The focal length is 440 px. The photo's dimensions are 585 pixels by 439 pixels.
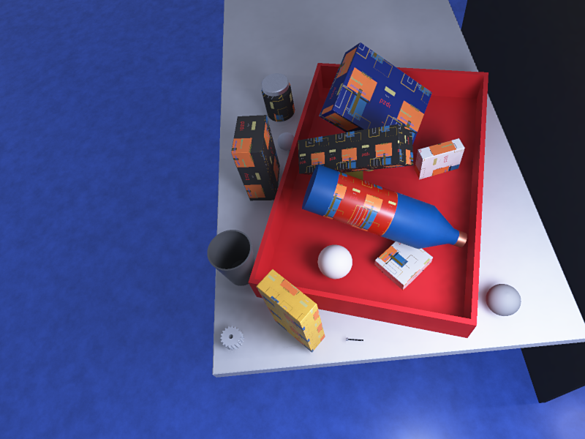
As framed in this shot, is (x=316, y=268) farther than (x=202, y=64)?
No

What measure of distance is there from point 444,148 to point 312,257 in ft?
1.167

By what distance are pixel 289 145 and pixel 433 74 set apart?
377 millimetres

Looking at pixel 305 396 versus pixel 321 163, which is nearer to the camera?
pixel 321 163

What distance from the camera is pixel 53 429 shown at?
156.1 cm

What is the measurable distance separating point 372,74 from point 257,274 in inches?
18.58

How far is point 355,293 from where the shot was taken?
84.5 centimetres

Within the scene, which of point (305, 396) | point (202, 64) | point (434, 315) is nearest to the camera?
point (434, 315)

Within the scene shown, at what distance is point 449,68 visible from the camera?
3.678ft

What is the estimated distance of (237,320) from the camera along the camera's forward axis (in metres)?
0.852

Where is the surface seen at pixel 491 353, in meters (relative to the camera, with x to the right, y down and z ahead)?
(0.681, 0.459, 1.487)

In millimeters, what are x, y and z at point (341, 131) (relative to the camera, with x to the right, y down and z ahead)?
(118, -215, 1059)

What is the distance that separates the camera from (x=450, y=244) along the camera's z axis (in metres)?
0.869

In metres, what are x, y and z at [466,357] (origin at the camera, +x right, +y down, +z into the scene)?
(0.598, 0.473, 1.492)

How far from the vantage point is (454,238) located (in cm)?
81.6

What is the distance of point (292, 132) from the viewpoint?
42.62 inches

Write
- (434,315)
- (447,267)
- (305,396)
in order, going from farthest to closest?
(305,396) → (447,267) → (434,315)

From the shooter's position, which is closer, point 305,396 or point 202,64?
point 305,396

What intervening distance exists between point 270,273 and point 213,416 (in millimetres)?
1034

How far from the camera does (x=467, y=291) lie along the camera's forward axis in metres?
0.790

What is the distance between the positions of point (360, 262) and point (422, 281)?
0.404ft

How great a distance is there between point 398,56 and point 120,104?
1.763 metres

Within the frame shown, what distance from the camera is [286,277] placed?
0.882m
